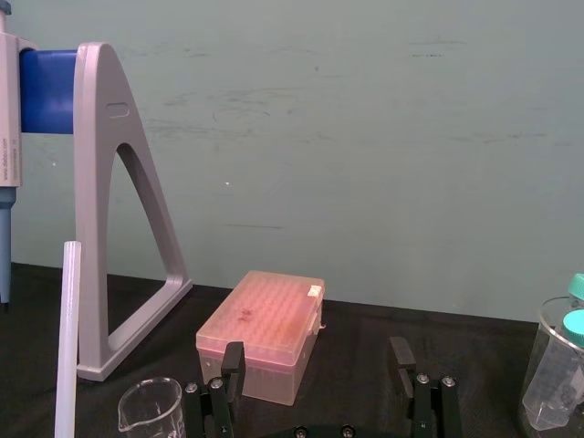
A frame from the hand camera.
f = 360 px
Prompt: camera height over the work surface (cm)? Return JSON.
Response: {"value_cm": 24.0}

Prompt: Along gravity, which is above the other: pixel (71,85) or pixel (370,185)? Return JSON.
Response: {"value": "pixel (71,85)"}

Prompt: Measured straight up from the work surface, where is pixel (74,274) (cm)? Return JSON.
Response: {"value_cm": 16.4}

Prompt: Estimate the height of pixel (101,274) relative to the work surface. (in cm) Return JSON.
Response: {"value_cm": 9.1}

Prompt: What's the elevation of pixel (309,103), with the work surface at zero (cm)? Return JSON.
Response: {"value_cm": 20.7}

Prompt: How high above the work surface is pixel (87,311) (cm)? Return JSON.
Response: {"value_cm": 6.4}

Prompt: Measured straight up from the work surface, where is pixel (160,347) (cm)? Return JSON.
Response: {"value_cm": 0.0}

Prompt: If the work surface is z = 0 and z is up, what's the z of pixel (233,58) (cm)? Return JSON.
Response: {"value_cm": 28.3}

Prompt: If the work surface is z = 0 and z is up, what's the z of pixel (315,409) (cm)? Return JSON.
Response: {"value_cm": 0.0}

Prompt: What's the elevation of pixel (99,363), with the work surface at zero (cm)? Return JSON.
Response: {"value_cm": 1.8}

